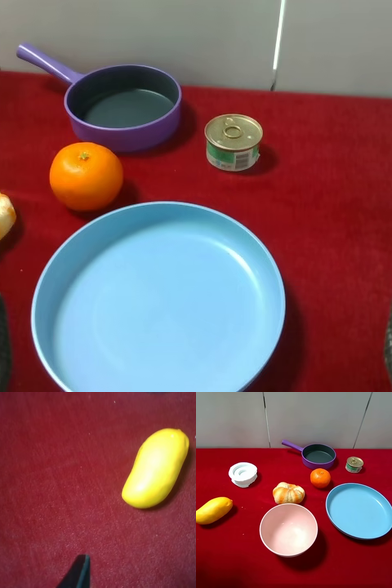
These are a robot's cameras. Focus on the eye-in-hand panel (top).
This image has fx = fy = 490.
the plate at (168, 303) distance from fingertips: 0.294 m
